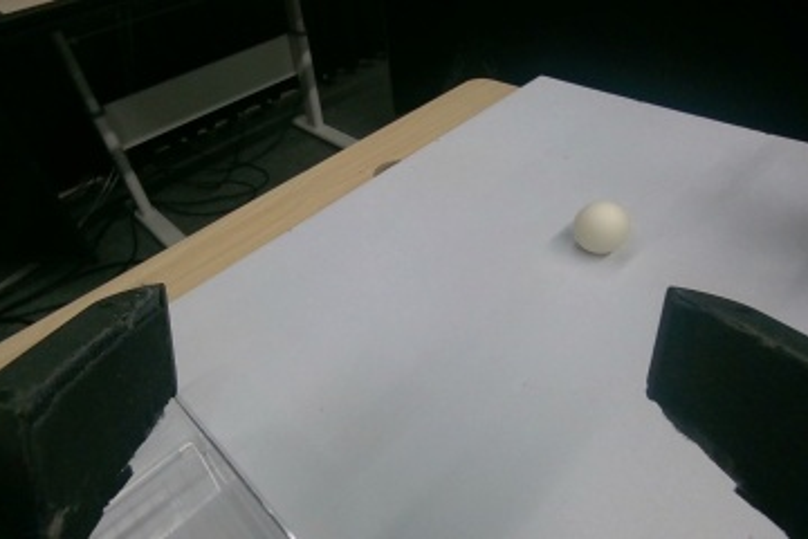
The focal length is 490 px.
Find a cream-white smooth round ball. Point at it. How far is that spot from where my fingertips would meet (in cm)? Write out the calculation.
Where the fingertips would meet: pixel (409, 301), depth ≈ 11.4 cm
Cream-white smooth round ball: pixel (600, 223), depth ≈ 36.0 cm
Forward = object depth - fingertip depth = 36.0 - 11.4 = 24.6 cm
Right of the fingertips ≈ 16.3 cm
Down from the fingertips ≈ -4.2 cm
Straight-line distance = sqrt(forward^2 + right^2 + down^2) = sqrt(24.6^2 + 16.3^2 + (-4.2)^2) = 29.8 cm
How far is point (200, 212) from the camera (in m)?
1.678
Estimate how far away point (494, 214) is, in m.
0.433
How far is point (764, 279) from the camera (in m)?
0.350
